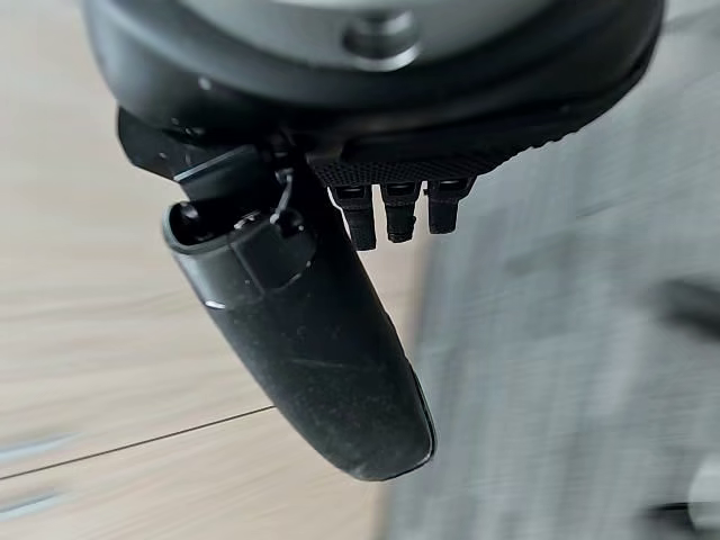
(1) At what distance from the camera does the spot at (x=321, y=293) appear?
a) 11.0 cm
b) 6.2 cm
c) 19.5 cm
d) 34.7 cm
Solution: b
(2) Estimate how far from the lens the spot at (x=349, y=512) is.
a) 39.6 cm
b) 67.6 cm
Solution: b
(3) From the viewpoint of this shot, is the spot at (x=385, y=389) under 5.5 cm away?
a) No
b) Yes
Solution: a
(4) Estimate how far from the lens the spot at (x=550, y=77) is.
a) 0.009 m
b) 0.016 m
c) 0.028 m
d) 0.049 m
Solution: d
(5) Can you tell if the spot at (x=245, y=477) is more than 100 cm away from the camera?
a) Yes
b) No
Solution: b
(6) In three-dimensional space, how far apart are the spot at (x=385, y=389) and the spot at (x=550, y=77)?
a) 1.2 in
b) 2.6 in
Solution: b
